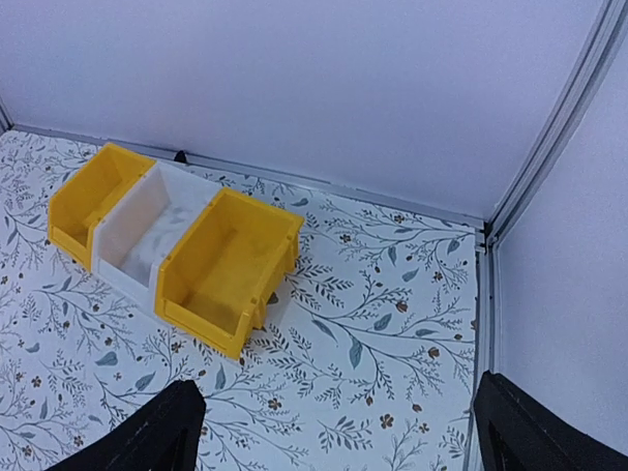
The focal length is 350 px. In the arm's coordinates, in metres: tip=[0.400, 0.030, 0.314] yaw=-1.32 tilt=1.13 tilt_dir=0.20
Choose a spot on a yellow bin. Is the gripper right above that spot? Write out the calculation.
Yellow bin: at (219, 276)
Going straight down, the gripper lands at: (311, 446)
Gap right in the image ≈ -0.123 m
Gap up in the image ≈ 0.207 m
Image right, in the arm's axes = (cos(yaw), sin(yaw)) = (cos(-1.32), sin(-1.32)) = (0.248, -0.969)
Image up, in the arm's axes = (-sin(yaw), cos(yaw)) = (0.969, 0.248)
Move = gap right × image right + gap up × image up = -0.123 × (0.248, -0.969) + 0.207 × (0.969, 0.248) = (0.170, 0.171) m
Goal = tip + move = (0.400, 0.030) + (0.170, 0.171) = (0.570, 0.201) m
Length of the move = √(0.170² + 0.171²) = 0.241 m
Lined up (within 0.02 m)? 0.241 ≥ 0.02, so no
